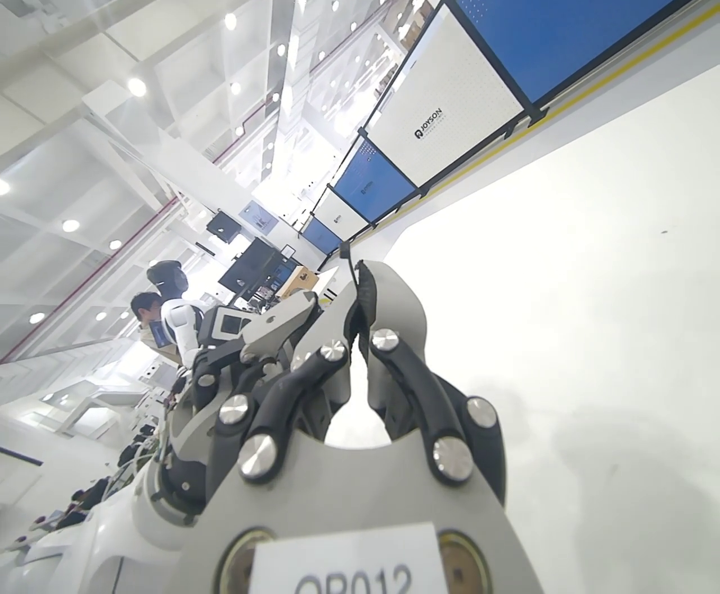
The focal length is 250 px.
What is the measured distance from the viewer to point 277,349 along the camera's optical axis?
14.5 centimetres

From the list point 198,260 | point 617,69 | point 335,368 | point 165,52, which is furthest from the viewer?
point 198,260

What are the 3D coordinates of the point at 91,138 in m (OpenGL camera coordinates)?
(-3.115, 1.533, -2.716)

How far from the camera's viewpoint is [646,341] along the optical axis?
16.7 cm

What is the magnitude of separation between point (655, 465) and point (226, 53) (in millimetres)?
5115

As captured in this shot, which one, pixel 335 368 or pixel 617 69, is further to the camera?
pixel 617 69

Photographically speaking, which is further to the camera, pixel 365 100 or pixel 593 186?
pixel 365 100

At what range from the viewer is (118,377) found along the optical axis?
12.456 feet

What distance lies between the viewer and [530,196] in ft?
1.165

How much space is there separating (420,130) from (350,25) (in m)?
4.339

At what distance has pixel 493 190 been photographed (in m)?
0.445

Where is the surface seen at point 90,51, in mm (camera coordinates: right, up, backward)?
(-2694, 2140, -2313)

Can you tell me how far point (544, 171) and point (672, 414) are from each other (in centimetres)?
33.0

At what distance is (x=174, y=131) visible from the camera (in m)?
3.627

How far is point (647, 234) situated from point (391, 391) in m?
0.259

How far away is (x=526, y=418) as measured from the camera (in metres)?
0.194

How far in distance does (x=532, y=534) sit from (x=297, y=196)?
18.911ft

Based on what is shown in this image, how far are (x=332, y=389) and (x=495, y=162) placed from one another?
223.9 centimetres

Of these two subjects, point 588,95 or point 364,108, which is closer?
point 588,95

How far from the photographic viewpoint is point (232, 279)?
289.1cm

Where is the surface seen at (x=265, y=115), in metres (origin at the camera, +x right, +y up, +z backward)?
(-2.132, 3.116, -4.768)

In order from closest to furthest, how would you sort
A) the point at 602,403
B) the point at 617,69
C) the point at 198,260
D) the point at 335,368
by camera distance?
the point at 335,368 < the point at 602,403 < the point at 617,69 < the point at 198,260

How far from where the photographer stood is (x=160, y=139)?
10.093 ft
